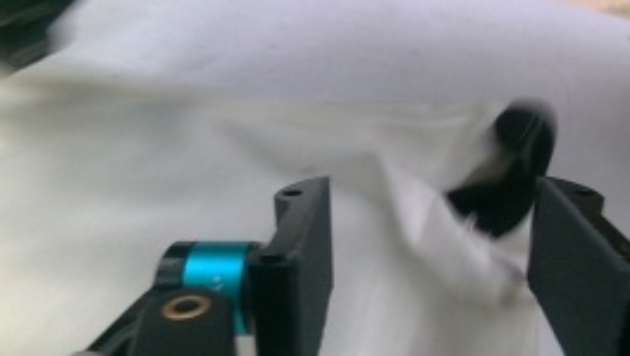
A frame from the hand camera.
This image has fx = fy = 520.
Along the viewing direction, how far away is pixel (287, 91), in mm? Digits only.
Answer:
203
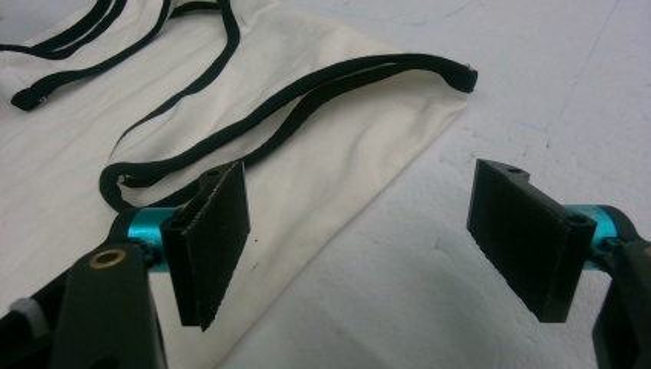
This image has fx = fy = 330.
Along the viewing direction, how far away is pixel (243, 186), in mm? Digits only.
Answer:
98
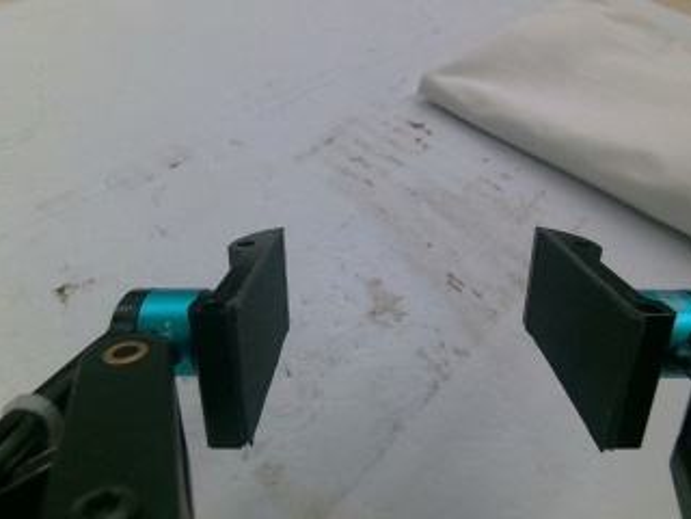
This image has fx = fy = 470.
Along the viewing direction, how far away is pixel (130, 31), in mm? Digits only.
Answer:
303
